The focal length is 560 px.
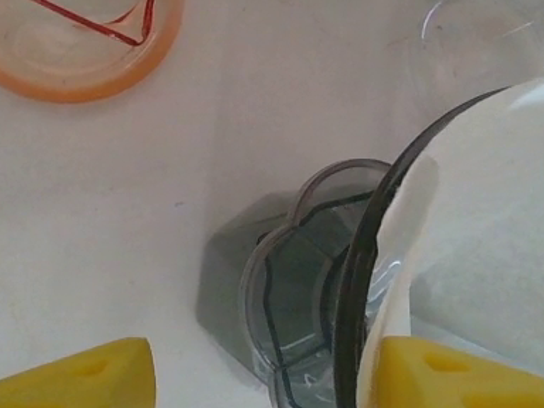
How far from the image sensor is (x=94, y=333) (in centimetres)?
24.5

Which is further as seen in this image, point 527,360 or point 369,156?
point 369,156

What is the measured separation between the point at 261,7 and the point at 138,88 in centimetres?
7.7

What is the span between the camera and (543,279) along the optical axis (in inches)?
5.25

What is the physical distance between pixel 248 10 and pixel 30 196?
138mm

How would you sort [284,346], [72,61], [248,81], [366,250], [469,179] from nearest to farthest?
[366,250] → [469,179] → [284,346] → [72,61] → [248,81]

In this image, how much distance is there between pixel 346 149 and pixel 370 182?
122 millimetres

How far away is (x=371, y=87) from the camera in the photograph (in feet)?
0.97

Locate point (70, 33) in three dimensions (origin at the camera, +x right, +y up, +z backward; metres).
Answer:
(-0.093, 0.079, -0.248)

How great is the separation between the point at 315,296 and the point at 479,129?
0.08 meters

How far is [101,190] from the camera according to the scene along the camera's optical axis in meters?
0.25

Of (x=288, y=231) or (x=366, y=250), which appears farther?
(x=288, y=231)

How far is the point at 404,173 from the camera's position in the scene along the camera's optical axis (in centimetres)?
9.3

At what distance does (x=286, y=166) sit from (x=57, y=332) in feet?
0.42

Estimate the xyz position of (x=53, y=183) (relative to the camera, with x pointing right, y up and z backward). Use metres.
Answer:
(-0.097, 0.009, -0.243)

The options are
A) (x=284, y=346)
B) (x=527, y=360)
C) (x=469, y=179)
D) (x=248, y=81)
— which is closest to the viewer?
(x=469, y=179)

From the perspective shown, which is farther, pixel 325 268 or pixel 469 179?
pixel 325 268

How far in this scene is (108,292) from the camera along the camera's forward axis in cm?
24.8

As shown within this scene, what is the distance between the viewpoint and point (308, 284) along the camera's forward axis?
0.17m

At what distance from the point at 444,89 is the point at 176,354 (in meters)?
0.20

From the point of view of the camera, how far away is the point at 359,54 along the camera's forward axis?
29.4cm

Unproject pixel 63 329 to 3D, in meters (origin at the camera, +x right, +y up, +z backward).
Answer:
(-0.090, -0.054, -0.241)

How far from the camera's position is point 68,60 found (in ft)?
0.81
